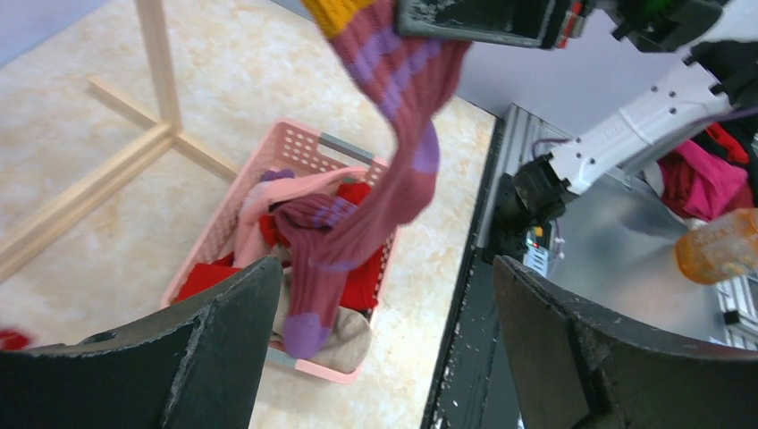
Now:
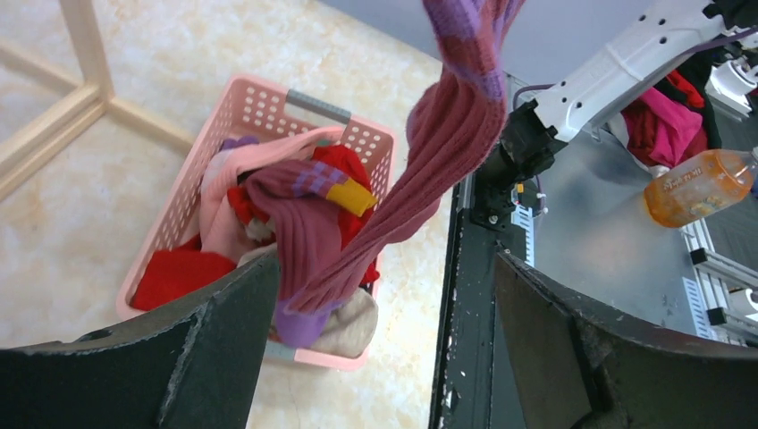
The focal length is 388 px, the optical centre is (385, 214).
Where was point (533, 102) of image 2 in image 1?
[549, 154]
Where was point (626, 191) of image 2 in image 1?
[655, 243]
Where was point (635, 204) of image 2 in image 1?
[664, 257]
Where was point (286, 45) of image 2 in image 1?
[330, 88]
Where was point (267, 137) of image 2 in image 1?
[303, 170]
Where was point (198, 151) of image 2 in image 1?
[240, 182]
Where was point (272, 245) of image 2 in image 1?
[288, 268]
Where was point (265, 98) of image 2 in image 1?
[301, 139]
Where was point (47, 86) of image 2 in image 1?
[134, 121]
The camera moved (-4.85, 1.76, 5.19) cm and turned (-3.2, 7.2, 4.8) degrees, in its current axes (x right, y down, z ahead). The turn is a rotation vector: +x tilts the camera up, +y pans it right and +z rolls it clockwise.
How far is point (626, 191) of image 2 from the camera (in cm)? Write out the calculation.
Same point in image 1: (655, 243)
Lens distortion: small
Corrected for the turn = (655, 243) rotated by (3.2, -7.2, -4.8) degrees = (588, 201)
Parallax in x = 588 - 626 = -38 px
Pixels from centre = 588 - 385 = 203 px
Depth = (focal length * move right - pixels from centre * move ahead) / parallax = (388 * (-4.85) - 203 * 5.19) / (-38) = (-1881.8 - 1053.57) / (-38) = -2935.37 / (-38) = 77.2 cm
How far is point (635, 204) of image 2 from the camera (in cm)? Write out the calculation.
Same point in image 1: (664, 257)
Lens distortion: small
Corrected for the turn = (664, 257) rotated by (3.2, -7.2, -4.8) degrees = (597, 213)
Parallax in x = 597 - 635 = -38 px
Pixels from centre = 597 - 385 = 212 px
Depth = (focal length * move right - pixels from centre * move ahead) / parallax = (388 * (-4.85) - 212 * 5.19) / (-38) = (-1881.8 - 1100.28) / (-38) = -2982.08 / (-38) = 78.5 cm
